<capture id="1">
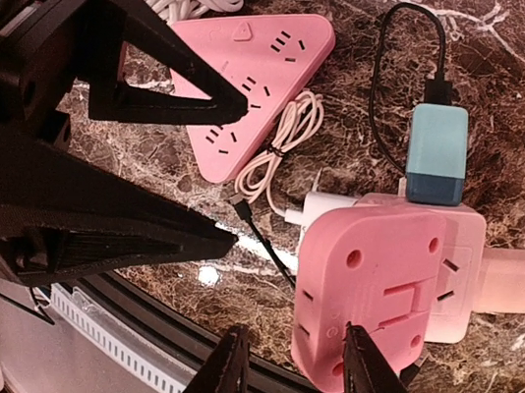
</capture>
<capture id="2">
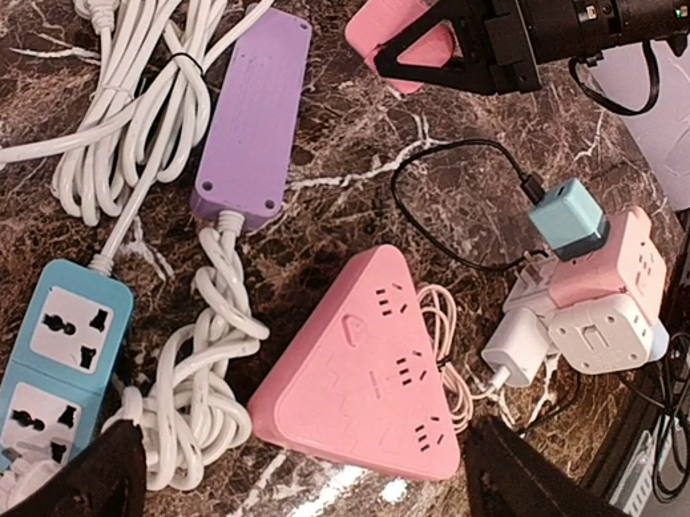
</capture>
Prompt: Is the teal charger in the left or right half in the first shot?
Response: right

